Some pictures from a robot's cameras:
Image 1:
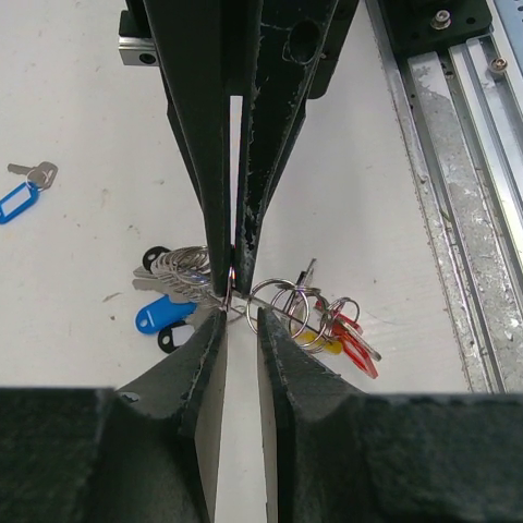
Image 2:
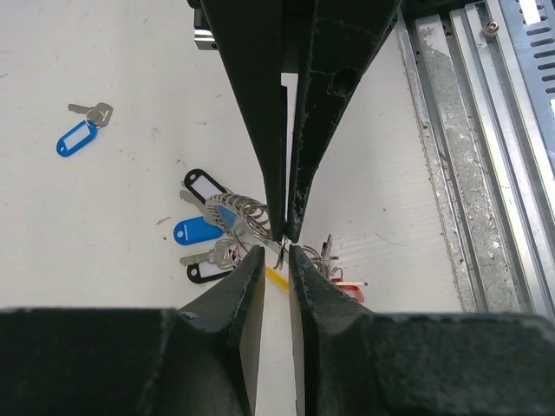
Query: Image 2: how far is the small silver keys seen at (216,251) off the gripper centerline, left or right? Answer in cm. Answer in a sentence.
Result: The lateral shift required before the jaws line up with the small silver keys seen at (216,251) is 5.4 cm left.
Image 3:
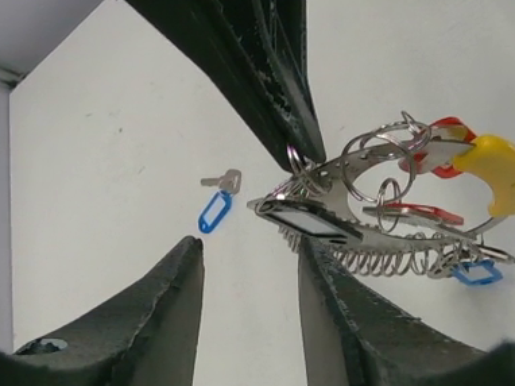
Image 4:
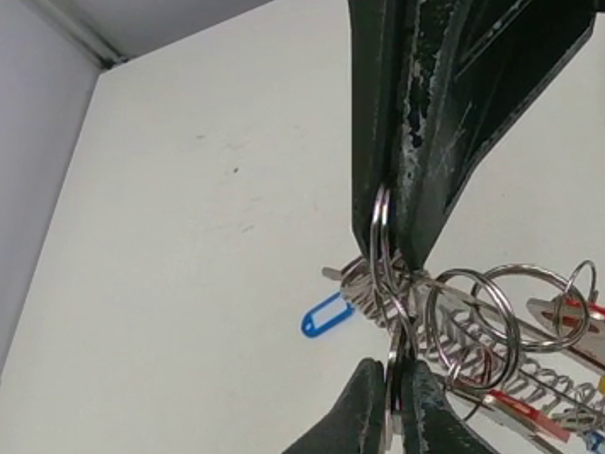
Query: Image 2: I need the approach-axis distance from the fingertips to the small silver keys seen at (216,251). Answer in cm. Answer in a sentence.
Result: Counting only the direction the gripper points, the small silver keys seen at (216,251) is ahead of the jaw tips by 7.7 cm.
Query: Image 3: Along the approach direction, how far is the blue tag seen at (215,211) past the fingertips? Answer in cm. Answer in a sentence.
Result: Along the tool axis, the blue tag seen at (215,211) sits beyond the tool tip by 22.8 cm.
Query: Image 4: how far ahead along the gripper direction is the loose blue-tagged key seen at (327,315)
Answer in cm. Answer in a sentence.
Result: The along-axis distance from the fingertips to the loose blue-tagged key seen at (327,315) works out to 22.1 cm.
